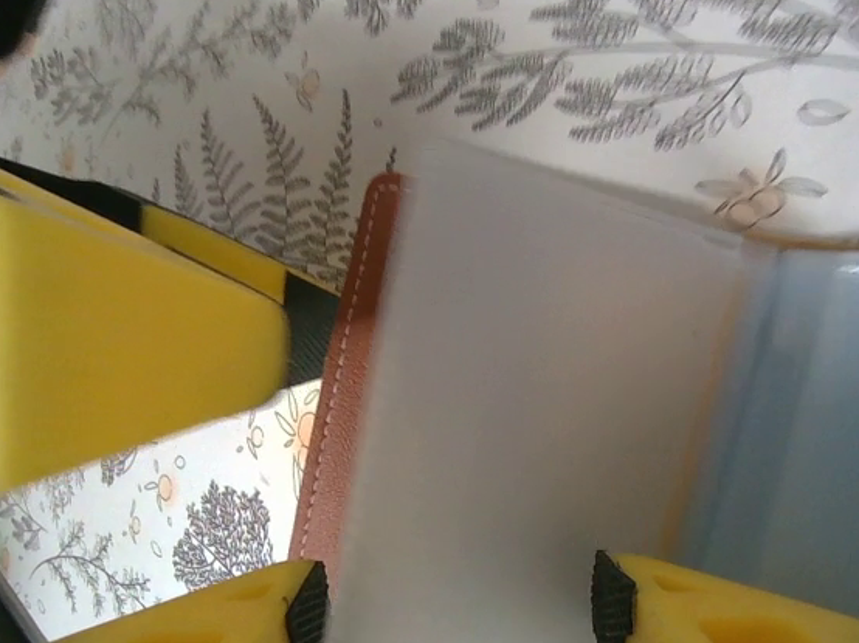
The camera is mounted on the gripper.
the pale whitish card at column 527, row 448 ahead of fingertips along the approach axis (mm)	20
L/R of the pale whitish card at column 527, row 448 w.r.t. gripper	right
